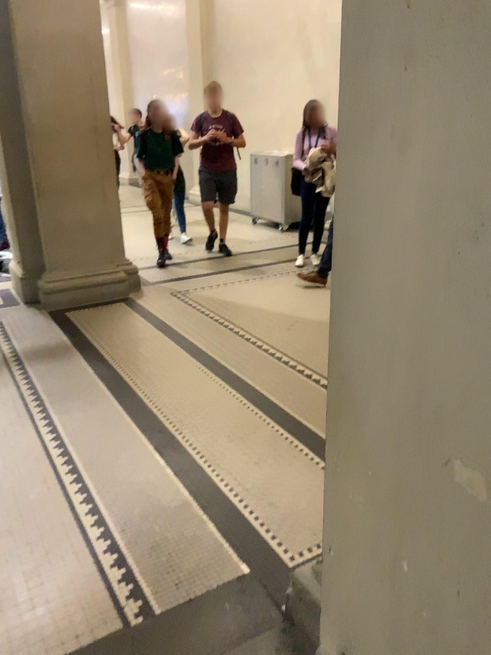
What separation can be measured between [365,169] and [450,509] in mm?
570

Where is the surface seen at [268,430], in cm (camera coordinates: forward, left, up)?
(272, -11, -52)

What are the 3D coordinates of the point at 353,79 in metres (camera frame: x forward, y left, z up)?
(0.88, -0.17, 0.40)

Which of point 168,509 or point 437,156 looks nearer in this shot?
point 437,156

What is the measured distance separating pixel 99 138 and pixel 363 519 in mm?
4165

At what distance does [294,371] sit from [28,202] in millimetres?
2689

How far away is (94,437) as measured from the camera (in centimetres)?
270

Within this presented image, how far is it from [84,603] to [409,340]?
1.46 metres

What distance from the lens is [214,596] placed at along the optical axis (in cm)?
178

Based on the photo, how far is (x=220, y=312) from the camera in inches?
174

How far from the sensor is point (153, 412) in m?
2.92

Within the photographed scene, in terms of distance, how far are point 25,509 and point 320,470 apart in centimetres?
124

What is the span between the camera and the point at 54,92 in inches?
165

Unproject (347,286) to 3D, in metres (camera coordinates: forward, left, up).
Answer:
(1.00, -0.18, 0.07)

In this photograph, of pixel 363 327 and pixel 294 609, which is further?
pixel 294 609

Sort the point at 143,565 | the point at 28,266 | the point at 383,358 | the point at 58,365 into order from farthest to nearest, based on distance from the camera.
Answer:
the point at 28,266, the point at 58,365, the point at 143,565, the point at 383,358

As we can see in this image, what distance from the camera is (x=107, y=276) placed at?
4816 millimetres

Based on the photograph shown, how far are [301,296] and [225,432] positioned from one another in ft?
7.37

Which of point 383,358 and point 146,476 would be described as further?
point 146,476

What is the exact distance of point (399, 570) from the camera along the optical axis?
40.5 inches

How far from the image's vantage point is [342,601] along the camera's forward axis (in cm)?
122

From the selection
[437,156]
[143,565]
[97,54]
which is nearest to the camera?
[437,156]

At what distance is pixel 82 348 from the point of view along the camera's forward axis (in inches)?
150
